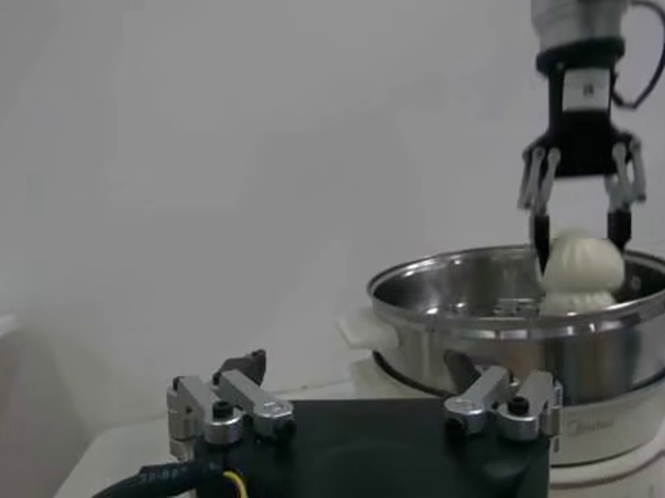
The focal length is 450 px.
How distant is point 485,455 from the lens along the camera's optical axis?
14.8 cm

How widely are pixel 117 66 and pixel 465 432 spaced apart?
26.22 inches

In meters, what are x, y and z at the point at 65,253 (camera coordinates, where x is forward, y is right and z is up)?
(0.658, -0.397, -0.007)

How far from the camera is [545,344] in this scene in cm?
33.0

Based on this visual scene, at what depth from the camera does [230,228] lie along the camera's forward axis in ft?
2.270

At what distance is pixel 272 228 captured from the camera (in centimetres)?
70.3

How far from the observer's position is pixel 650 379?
35.2cm

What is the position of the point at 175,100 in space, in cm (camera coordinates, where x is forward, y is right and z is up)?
(64.6, -22.8, 21.5)

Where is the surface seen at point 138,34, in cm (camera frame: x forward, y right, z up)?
(62.3, -27.2, 30.1)

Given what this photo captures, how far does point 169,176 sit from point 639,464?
64.8cm

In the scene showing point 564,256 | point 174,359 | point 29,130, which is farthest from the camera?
point 174,359

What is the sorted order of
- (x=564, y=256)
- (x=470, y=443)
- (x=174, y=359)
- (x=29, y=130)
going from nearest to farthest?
(x=470, y=443)
(x=564, y=256)
(x=29, y=130)
(x=174, y=359)

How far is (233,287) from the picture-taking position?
2.324ft

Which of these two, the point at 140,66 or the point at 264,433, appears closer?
the point at 264,433

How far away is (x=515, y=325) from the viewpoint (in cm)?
33.3

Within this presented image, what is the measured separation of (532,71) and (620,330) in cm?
54.9

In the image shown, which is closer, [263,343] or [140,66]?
[140,66]

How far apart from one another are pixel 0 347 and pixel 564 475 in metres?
0.754

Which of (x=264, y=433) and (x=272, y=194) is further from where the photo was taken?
(x=272, y=194)

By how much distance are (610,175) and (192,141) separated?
1.755 feet

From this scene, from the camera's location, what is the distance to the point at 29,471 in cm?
69.9

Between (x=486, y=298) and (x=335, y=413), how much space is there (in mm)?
428

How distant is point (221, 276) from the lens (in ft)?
2.303
